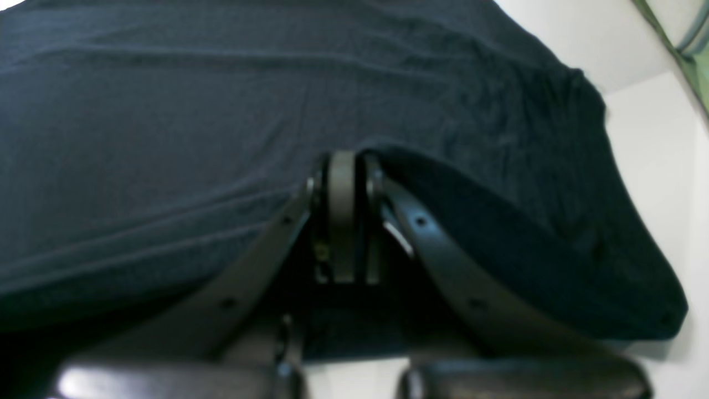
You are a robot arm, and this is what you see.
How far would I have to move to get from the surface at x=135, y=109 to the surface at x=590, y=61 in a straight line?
384 mm
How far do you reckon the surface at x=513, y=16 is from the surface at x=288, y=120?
236 mm
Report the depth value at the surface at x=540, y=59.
252 mm
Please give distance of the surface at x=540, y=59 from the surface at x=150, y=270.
325 mm
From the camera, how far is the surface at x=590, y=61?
254 mm
